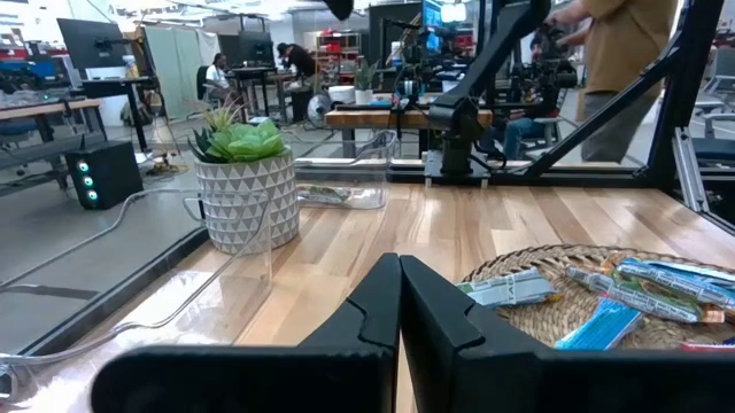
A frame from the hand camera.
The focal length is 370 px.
The monitor at [93, 38] less wide than 1.5 m?
Yes
Tell me the distance between the potted plant at [244, 155] and the monitor at [93, 38]. In meters, please. Roughly is fine. Number only.
4.5
